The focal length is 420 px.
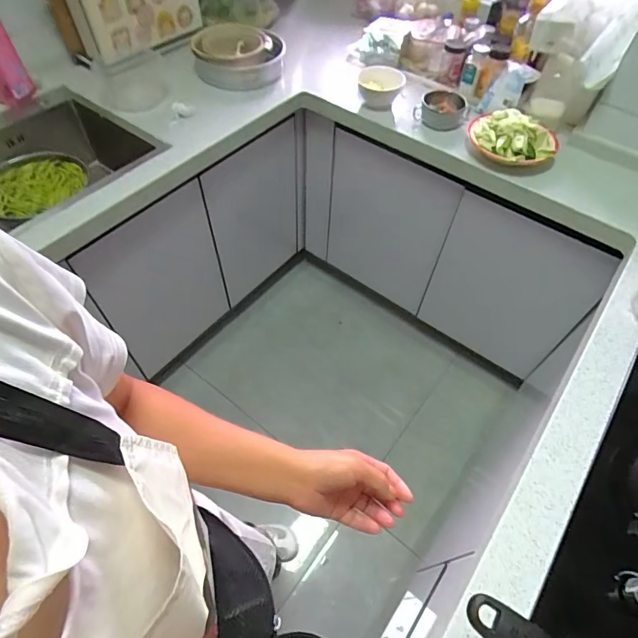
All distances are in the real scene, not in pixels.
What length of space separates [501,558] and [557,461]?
0.17 m

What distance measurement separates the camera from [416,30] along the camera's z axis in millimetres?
1237

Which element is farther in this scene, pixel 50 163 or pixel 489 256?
pixel 489 256

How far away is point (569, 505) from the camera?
0.58 metres

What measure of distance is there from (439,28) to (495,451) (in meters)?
1.30

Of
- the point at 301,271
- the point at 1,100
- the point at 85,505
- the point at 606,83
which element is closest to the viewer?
the point at 85,505

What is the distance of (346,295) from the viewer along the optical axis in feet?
5.67

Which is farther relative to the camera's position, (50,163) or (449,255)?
(449,255)

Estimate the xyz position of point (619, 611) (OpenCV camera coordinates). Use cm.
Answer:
(51.8, 50.5, 72.9)

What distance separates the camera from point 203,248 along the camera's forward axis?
1.39m

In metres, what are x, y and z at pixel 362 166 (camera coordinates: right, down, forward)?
(0.133, -0.465, 1.294)

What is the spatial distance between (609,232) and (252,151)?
1034mm

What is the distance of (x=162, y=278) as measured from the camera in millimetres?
1475

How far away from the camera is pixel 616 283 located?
0.82m

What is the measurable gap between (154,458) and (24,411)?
0.350ft

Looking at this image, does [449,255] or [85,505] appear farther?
[449,255]

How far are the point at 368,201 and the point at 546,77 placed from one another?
579mm

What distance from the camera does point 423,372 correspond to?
1.62 metres

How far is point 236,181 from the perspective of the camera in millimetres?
1499

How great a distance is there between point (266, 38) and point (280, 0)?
0.926 ft

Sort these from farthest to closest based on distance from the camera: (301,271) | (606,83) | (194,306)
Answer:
(301,271), (194,306), (606,83)

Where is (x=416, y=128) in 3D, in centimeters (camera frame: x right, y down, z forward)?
(25.9, -50.4, 112.1)

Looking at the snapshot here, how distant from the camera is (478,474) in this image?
1.39 m
